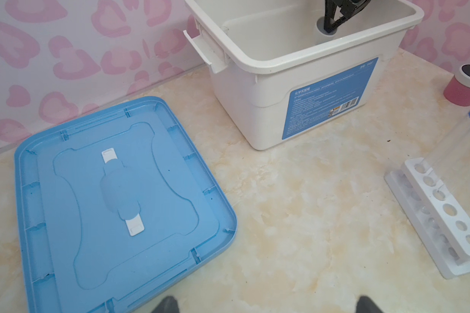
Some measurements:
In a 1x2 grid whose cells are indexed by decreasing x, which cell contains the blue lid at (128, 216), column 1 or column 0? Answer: Column 1
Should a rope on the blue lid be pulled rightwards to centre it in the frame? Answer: Yes
